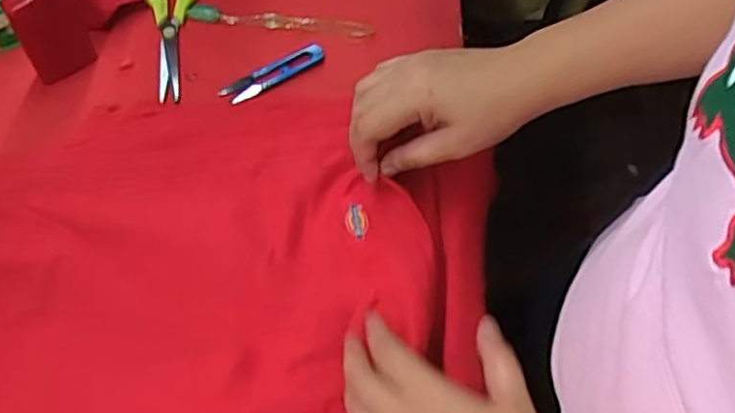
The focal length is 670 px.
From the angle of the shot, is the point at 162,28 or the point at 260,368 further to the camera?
the point at 162,28

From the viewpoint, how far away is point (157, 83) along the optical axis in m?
0.592

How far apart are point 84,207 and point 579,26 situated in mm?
394

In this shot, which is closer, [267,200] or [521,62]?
[521,62]

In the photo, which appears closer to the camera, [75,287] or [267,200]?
[75,287]

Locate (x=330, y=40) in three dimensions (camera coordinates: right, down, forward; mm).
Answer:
(-36, -161, 637)

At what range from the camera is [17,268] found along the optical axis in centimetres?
48.1

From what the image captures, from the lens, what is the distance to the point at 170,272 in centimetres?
49.9

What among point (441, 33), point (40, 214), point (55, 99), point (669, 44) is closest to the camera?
point (669, 44)

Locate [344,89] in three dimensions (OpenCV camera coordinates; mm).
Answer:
(-21, -106, 597)

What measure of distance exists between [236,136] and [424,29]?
225 mm

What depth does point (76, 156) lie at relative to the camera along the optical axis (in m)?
0.536

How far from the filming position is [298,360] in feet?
1.592

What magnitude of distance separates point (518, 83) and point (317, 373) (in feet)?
0.805

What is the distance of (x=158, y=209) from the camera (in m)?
0.524

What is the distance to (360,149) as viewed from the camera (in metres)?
0.500

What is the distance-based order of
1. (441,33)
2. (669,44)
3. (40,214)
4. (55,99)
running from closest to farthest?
(669,44), (40,214), (55,99), (441,33)

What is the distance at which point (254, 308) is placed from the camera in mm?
496

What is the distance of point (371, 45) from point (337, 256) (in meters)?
0.231

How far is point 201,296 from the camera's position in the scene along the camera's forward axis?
495 mm

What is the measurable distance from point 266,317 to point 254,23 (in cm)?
29.8

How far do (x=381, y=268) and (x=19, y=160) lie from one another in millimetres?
310

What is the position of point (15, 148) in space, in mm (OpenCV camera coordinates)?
(-299, -49, 543)
